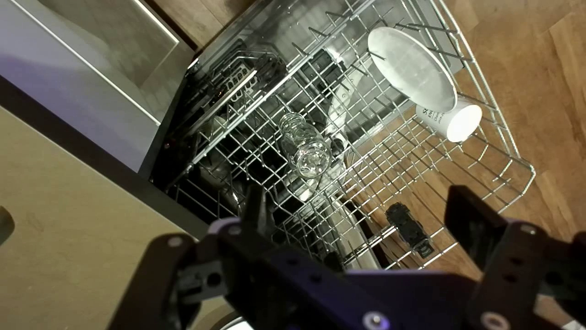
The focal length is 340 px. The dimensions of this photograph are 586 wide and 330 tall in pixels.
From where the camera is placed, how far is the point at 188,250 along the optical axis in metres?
0.103

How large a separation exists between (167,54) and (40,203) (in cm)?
58.7

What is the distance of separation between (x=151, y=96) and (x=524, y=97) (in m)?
1.615

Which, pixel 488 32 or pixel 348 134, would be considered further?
pixel 488 32

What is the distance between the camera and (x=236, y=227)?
0.115 metres

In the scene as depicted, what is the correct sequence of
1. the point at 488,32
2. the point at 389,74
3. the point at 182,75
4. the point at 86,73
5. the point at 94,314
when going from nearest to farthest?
the point at 94,314, the point at 86,73, the point at 389,74, the point at 182,75, the point at 488,32

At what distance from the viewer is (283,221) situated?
816 millimetres

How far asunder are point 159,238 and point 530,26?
1722 mm

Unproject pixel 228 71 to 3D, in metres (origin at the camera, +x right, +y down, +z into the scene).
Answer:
(-0.164, -0.230, 0.821)

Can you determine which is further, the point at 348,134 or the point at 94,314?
the point at 348,134

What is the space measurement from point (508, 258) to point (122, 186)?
0.336 m

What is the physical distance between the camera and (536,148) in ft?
5.531

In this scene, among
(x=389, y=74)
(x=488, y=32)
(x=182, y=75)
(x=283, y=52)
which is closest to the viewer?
(x=389, y=74)

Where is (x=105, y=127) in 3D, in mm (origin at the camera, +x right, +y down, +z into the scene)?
(-241, -48, 425)

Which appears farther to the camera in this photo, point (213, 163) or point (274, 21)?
point (274, 21)

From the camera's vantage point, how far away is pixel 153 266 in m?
0.096

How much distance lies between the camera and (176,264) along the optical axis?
0.096 metres

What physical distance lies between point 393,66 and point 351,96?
0.392 ft

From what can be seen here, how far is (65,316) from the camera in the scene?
393 mm

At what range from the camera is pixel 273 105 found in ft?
2.294

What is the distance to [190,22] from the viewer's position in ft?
3.461

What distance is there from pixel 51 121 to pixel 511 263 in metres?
0.370

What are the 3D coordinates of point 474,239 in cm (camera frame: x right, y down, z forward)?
(7.2, 3.0, 13.5)
